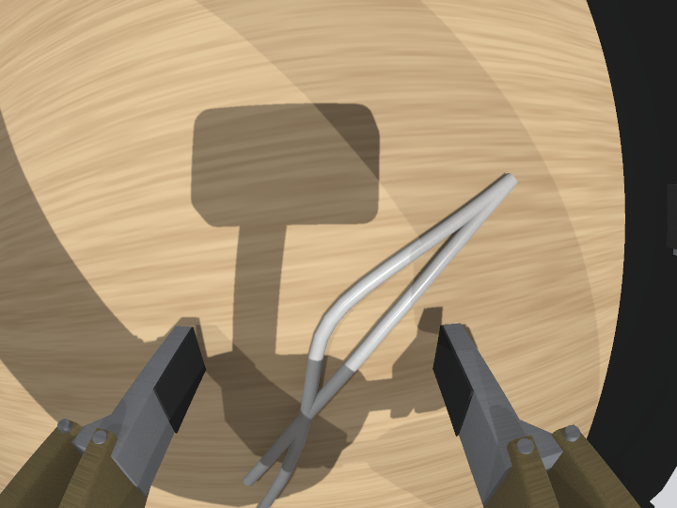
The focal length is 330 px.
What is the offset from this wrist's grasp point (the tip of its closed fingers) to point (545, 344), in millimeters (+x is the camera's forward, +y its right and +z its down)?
(26, 120, 11)

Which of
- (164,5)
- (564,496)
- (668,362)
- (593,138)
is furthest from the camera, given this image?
(668,362)

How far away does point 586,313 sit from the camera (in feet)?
0.477

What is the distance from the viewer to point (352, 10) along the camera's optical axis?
4.27 inches

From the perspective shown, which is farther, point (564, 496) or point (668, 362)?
point (668, 362)

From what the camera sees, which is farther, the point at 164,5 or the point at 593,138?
the point at 593,138

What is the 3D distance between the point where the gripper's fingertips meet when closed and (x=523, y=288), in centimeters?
10.1

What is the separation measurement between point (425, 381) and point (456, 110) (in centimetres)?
12.1

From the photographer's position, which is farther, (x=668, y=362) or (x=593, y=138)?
(x=668, y=362)

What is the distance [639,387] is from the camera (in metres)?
1.405

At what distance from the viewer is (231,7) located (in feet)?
0.339

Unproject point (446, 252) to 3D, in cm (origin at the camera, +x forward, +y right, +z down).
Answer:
(12.4, 4.3, -0.1)

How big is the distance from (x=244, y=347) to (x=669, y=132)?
233.5 centimetres

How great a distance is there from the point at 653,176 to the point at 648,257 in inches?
17.45

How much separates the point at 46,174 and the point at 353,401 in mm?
182

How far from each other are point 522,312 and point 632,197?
5.651 feet

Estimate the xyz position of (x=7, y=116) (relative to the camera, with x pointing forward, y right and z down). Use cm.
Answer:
(9.6, -17.6, -7.3)

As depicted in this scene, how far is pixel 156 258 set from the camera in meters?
0.119

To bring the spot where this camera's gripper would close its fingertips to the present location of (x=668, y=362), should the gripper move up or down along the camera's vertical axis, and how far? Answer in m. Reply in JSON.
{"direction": "down", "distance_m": 0.771}

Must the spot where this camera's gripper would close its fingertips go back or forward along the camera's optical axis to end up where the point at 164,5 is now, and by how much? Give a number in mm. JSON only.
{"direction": "back", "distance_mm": 20}

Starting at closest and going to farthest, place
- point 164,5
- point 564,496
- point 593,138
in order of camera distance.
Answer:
point 564,496, point 164,5, point 593,138

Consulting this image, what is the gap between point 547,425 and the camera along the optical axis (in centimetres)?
15.9

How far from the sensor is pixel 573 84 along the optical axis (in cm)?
12.2

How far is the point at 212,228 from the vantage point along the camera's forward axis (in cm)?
12.0

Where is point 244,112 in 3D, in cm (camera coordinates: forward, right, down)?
(11.3, -3.6, -5.4)

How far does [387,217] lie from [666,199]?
2.153 metres

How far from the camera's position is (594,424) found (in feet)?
4.568
